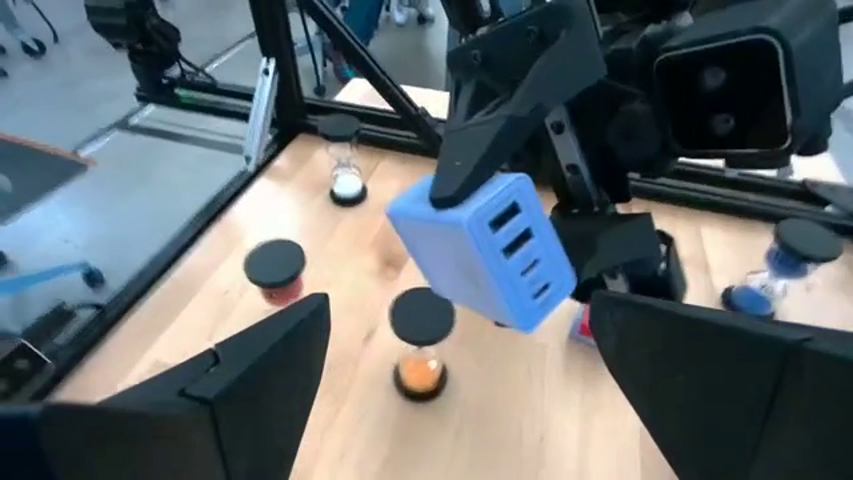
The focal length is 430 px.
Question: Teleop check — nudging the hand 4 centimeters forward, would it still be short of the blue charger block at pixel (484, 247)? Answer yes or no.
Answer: No.

